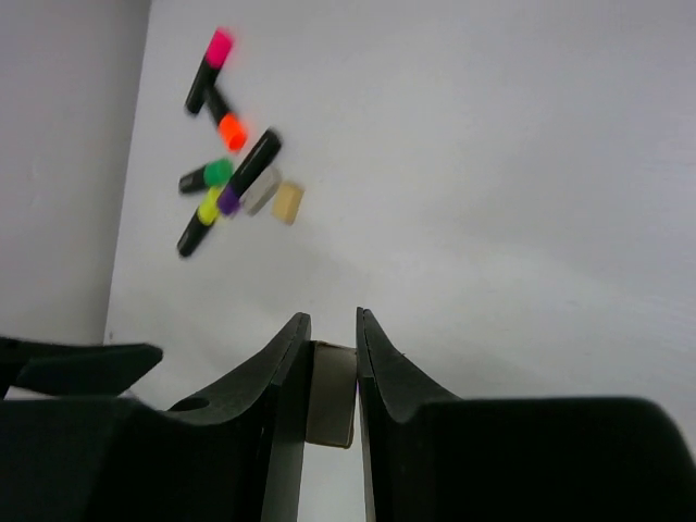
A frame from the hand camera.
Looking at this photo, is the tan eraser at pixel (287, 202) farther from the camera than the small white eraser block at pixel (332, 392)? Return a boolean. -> true
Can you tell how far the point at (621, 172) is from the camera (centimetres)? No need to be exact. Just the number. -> 22
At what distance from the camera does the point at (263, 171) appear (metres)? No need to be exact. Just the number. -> 0.41
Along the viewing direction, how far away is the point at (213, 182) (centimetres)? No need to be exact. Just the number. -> 47
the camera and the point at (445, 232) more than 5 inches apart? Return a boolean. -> true
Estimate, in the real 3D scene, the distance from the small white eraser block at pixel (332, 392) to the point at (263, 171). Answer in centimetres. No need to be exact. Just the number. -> 31
